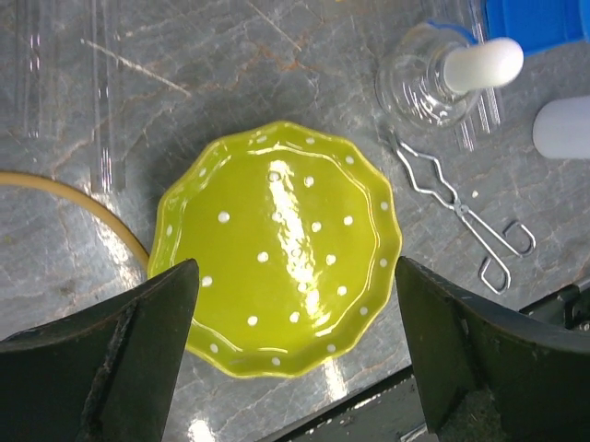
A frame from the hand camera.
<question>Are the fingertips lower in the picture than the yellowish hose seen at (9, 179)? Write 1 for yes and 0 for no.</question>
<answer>1</answer>
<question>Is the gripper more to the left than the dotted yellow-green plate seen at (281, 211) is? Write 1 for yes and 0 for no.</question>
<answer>0</answer>
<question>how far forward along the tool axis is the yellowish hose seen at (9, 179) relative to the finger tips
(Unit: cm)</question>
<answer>7.8cm</answer>
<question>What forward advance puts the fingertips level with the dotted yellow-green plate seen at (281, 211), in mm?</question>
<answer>101mm</answer>
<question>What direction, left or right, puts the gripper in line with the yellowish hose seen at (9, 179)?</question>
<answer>Left</answer>
